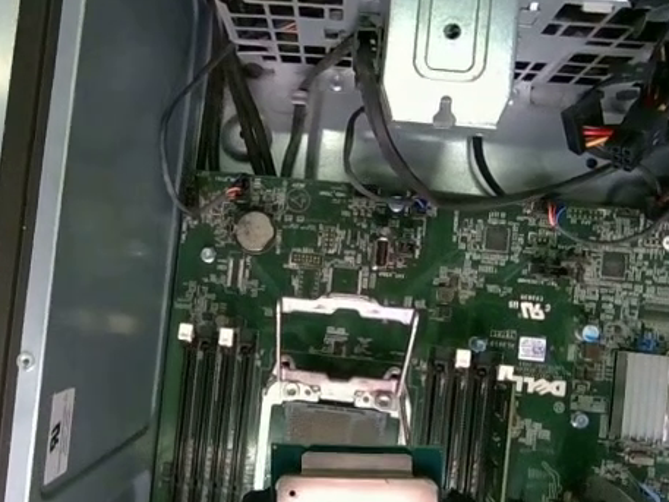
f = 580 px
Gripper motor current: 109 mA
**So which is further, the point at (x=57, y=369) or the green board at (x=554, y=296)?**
the green board at (x=554, y=296)

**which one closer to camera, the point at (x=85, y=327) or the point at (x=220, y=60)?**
the point at (x=85, y=327)

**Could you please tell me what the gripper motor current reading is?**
The gripper motor current reads 109 mA.

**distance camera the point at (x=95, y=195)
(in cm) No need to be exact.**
20 cm

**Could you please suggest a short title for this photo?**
Inside an open computer

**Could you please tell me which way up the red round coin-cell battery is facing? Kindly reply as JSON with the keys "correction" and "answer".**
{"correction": "The round coin-cell battery is silvery, not red.", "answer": "Its flat, silvery face is towards the camera."}

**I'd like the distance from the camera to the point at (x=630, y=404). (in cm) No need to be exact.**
28 cm

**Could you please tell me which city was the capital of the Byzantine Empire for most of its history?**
Constantinople was the capital of the Byzantine Empire for most of its history.

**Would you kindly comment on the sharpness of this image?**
The image is somewhat soft, so the fine print and tiny components are hard to make out.

